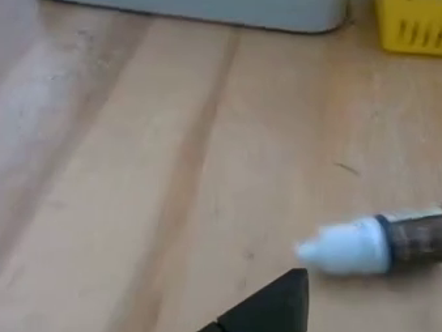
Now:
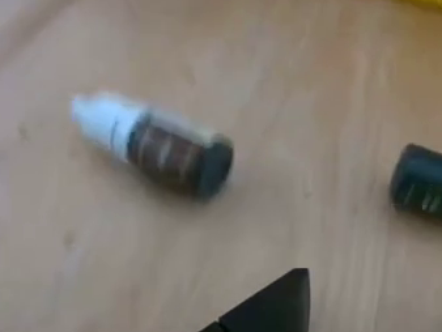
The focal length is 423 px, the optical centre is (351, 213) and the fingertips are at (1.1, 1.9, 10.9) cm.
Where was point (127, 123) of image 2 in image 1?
[373, 231]
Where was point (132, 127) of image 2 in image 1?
[380, 233]
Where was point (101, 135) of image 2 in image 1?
[351, 257]
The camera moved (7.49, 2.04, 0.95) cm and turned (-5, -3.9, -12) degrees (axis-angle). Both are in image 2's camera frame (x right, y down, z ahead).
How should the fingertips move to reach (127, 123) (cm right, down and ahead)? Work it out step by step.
Same point in image 1: (373, 231)
Lens distortion: small
Corrected for the turn = (373, 231) rotated by (5, 3.9, 12) degrees = (401, 202)
Shift in x = 401 - 127 = 274 px
Pixels from centre = 401 - 351 = 50 px
Depth = (focal length · move right - pixels from centre · move ahead) / shift = (423 · 7.49 - 50 · 0.95) / 274 = (3168.27 - 47.5) / 274 = 3120.77 / 274 = 11.4 cm
Right of the camera = (x - centre x) · depth / focal length = (127 - 351) · 11.4 / 423 = -6.0 cm
Down from the camera = (y - centre y) · depth / focal length = (123 - 213) · 11.4 / 423 = -2.4 cm
From the fingertips = (right, down, depth) - fingertips = (-6.0, -2.4, 11.4) - (1.1, 1.9, 10.9) = (-7.1, -4.3, 0.5) cm
Between the fingers? no
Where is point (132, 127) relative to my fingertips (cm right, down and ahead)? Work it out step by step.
Same point in image 1: (380, 233)
Lens distortion: small
Corrected for the turn = (380, 233) rotated by (5, 3.9, 12) degrees = (408, 205)
Shift in x = 408 - 132 = 276 px
Pixels from centre = 408 - 351 = 57 px
Depth = (focal length · move right - pixels from centre · move ahead) / shift = (423 · 7.49 - 57 · 0.95) / 276 = (3168.27 - 54.15) / 276 = 3114.12 / 276 = 11.3 cm
Right of the camera = (x - centre x) · depth / focal length = (132 - 351) · 11.3 / 423 = -5.9 cm
Down from the camera = (y - centre y) · depth / focal length = (127 - 213) · 11.3 / 423 = -2.3 cm
From the fingertips = (right, down, depth) - fingertips = (-5.9, -2.3, 11.3) - (1.1, 1.9, 10.9) = (-7.0, -4.2, 0.4) cm
Between the fingers? no
